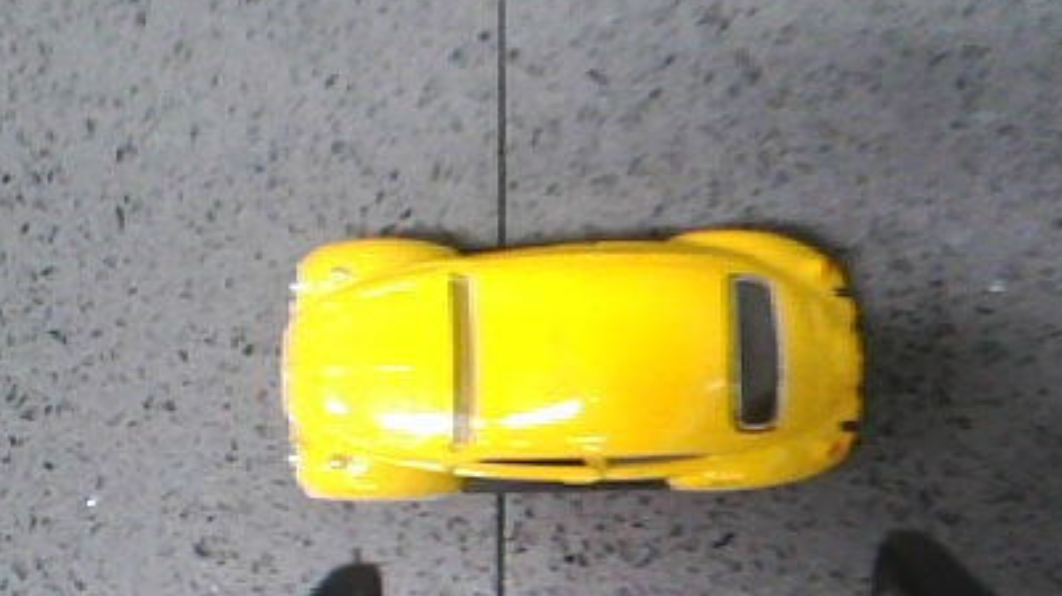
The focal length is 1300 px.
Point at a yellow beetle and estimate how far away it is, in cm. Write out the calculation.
Location: (689, 361)
Endpoints: (283, 371), (858, 357)
Apparent size = √((858 − 283)² + (371 − 357)²) = 575 px
Physical size ≈ 10.2 cm
Depth = focal length × physical size / apparent size = 1300 × 10.2 / 575 = 23.1 cm
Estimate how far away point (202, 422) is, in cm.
25.2
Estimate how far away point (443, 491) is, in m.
0.23
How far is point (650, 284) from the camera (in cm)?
21.8
